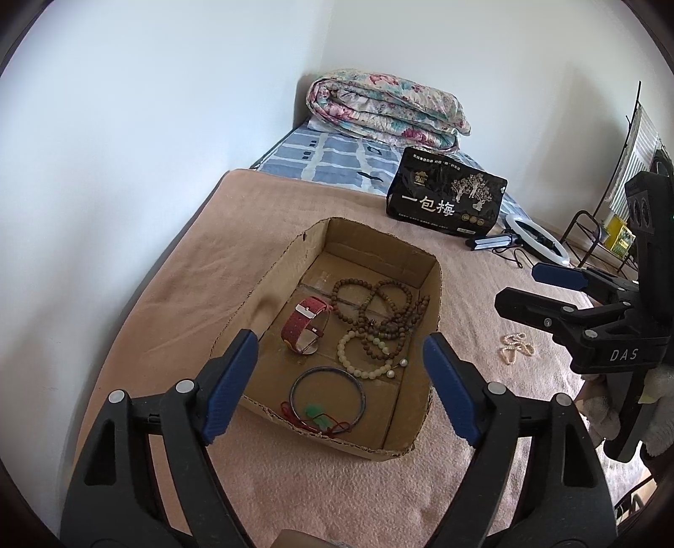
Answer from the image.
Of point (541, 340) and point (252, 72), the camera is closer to point (541, 340).
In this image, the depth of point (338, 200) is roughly 51.4 centimeters.
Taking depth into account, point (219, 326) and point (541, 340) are 48.4 centimeters apart.
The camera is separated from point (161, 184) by 28.8 centimeters.
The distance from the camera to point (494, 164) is 148.6 centimeters.
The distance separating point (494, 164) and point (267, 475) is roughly 197.4 centimeters.
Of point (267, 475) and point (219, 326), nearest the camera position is point (267, 475).
